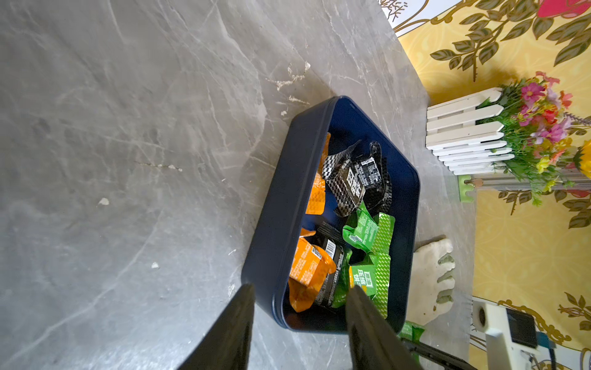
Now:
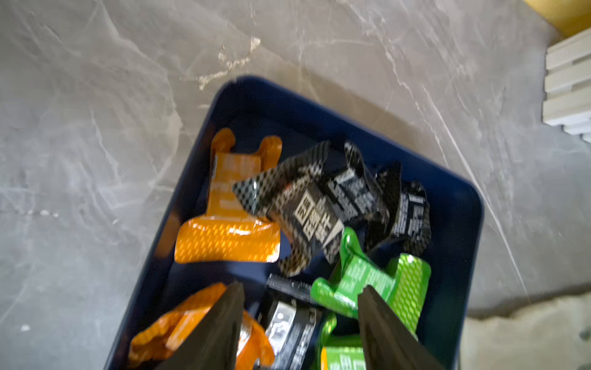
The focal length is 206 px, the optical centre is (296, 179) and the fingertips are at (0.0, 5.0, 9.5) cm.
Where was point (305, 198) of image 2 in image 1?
[350, 171]
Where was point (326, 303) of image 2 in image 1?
[347, 241]
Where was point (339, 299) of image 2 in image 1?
[354, 238]
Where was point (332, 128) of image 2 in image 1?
[362, 132]
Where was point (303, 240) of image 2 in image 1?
[351, 196]
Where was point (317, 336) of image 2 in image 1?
[344, 260]
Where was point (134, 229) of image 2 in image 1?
[236, 187]
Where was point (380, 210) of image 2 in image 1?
[381, 183]
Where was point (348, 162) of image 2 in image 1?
[371, 153]
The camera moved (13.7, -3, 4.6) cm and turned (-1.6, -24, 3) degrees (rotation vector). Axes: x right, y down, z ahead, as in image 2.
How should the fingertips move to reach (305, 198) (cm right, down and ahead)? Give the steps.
Match in image 1: (350, 171)
Lens distortion: small
With the camera's turn undone = (350, 171) rotated by (1.6, 24, -3) degrees = (460, 156)
Shift in x = 460 − 305 = 155 px
Pixels from centre = 460 − 296 = 164 px
Depth = (focal length × move right − pixels from centre × move ahead) / shift = (206 × 13.7 − 164 × 4.6) / 155 = (2822.2 − 754.4) / 155 = 2067.8 / 155 = 13.3 cm
Right of the camera = (x − centre x) × depth / focal length = (305 − 296) × 13.3 / 206 = 0.6 cm
Down from the camera = (y − centre y) × depth / focal length = (198 − 179) × 13.3 / 206 = 1.2 cm
From the fingertips = (right, down, depth) − fingertips = (0.6, 1.2, 13.3) − (0.0, 5.0, 9.5) = (0.6, -3.8, 3.8) cm
Is that point where the fingertips would close? no
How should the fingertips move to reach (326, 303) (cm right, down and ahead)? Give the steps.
Match in image 1: (347, 241)
Lens distortion: small
With the camera's turn undone = (347, 241) rotated by (1.6, 24, -3) degrees = (459, 242)
Shift in x = 459 − 326 = 133 px
Pixels from centre = 459 − 296 = 163 px
Depth = (focal length × move right − pixels from centre × move ahead) / shift = (206 × 13.7 − 163 × 4.6) / 133 = (2822.2 − 749.8) / 133 = 2072.4 / 133 = 15.6 cm
Right of the camera ≈ 2.3 cm
Down from the camera ≈ 8.8 cm
From the fingertips = (right, down, depth) − fingertips = (2.3, 8.8, 15.6) − (0.0, 5.0, 9.5) = (2.3, 3.8, 6.1) cm
Is that point where the fingertips would close? no
